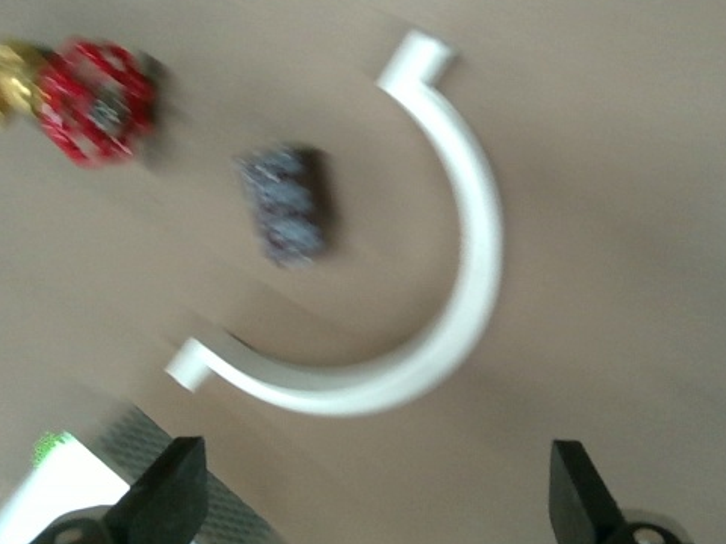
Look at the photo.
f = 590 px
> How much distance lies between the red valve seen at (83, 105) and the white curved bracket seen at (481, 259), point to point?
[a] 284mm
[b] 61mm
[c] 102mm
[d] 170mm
d
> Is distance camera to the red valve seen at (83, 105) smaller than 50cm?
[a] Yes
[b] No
a
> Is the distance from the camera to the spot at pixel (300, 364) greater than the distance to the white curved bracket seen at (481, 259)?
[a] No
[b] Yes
b
